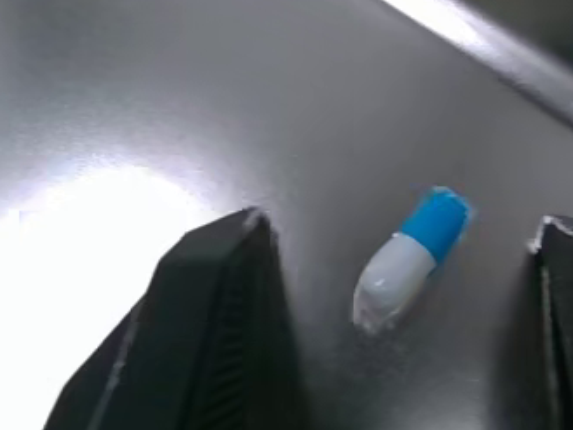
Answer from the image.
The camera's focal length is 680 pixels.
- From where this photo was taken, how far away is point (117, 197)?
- Roughly 0.109 meters
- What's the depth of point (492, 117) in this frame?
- Roughly 0.113 meters
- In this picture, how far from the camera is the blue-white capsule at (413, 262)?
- Roughly 0.095 meters
